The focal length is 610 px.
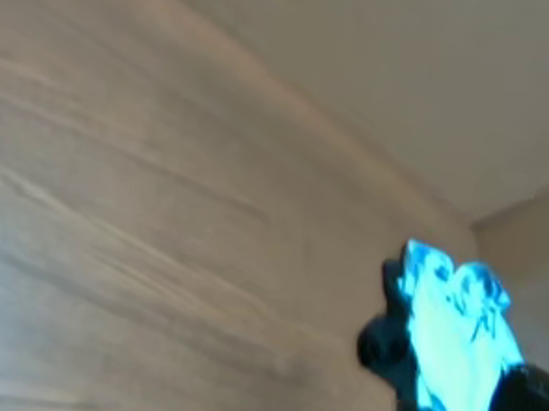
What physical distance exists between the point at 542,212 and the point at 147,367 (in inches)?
35.44

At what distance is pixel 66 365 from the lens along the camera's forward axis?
489 mm

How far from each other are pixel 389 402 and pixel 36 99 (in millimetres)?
590

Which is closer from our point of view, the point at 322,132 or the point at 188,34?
the point at 188,34

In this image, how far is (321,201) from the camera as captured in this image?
87.9 centimetres

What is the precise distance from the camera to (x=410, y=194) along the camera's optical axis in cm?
111.4

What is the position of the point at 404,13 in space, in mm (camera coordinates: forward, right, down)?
(837, 177, -264)

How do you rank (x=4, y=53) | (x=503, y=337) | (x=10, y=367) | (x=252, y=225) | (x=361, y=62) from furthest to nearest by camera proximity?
(x=503, y=337)
(x=361, y=62)
(x=252, y=225)
(x=4, y=53)
(x=10, y=367)

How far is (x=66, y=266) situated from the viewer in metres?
0.521

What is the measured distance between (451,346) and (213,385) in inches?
19.11

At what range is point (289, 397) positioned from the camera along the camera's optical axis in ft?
2.239

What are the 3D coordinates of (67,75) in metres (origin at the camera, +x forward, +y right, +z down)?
(0.595, -0.212, -0.133)

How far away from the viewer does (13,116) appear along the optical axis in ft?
1.735

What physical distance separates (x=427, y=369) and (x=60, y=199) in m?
0.582

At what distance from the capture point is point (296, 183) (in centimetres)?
84.6

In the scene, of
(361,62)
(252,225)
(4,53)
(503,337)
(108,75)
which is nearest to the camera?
(4,53)

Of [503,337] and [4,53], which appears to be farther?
[503,337]

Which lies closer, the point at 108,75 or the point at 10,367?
the point at 10,367

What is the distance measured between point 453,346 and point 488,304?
191mm

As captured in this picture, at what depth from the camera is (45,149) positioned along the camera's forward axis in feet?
1.783

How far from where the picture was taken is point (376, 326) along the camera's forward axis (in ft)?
2.820

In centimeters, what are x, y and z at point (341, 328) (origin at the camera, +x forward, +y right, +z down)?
(80.5, 8.4, 15.8)

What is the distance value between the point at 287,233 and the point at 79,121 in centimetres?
31.6
